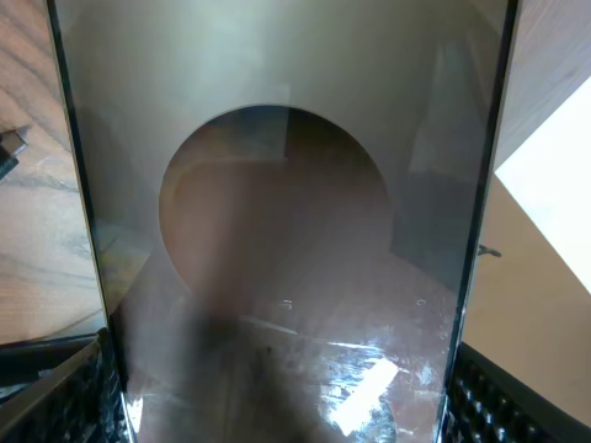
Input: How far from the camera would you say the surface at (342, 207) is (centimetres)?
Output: Approx. 8 centimetres
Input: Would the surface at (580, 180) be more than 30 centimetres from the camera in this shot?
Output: Yes
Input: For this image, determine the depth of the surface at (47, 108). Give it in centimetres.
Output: Approx. 15 centimetres
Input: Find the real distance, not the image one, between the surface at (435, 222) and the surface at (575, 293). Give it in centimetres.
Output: Approx. 94 centimetres
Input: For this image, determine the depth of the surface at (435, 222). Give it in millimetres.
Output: Approx. 77 millimetres
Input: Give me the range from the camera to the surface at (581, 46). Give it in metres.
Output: Approx. 0.42 metres
